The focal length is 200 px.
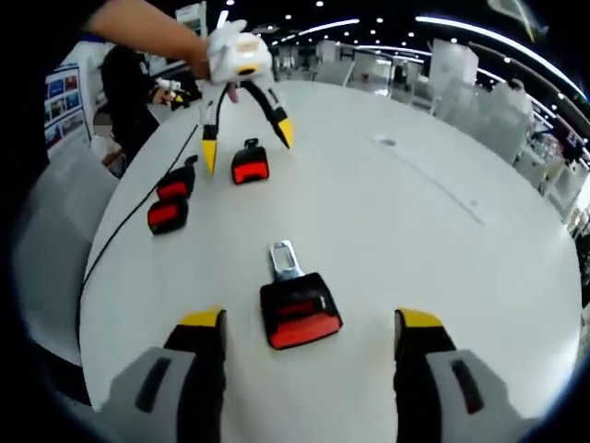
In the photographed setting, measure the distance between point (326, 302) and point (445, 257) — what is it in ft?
0.49

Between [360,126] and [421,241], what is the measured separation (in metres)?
0.36

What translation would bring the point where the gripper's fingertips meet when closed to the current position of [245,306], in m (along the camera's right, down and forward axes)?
(-0.051, 0.006, 0.021)

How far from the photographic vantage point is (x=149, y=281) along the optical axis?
0.15 m

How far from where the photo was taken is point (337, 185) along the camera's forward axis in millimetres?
256

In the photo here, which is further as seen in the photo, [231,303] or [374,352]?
[231,303]

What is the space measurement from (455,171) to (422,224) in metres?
0.24

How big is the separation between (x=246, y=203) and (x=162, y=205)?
10.9cm

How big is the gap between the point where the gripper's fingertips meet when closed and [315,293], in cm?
1.6

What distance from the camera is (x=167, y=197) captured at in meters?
0.22

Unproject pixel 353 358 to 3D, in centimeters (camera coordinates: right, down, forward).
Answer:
(3.8, 9.9, 11.6)

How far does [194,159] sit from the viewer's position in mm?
327

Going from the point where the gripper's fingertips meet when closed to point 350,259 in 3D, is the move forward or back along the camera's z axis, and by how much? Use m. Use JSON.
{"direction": "forward", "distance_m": 0.051}

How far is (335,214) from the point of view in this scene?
0.22 m

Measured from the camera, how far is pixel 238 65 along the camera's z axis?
156 mm

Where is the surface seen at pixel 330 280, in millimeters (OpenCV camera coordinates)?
(25, 48, 163)

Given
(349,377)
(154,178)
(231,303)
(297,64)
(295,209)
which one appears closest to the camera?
(349,377)

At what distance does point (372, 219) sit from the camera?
0.21 meters

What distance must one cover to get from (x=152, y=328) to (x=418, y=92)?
11.484ft

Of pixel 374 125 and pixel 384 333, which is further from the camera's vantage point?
pixel 374 125

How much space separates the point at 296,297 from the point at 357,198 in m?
0.15

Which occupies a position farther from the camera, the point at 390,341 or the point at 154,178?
the point at 154,178

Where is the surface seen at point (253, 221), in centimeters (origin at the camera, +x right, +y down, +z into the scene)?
(-5.4, -0.3, 21.1)

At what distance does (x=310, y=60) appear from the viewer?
438.2cm

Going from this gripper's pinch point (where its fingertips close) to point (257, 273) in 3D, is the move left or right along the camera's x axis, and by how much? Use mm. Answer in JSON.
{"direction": "left", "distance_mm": 44}

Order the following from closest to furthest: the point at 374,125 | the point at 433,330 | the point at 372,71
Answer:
the point at 433,330 < the point at 374,125 < the point at 372,71

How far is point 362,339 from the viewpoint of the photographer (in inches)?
4.96
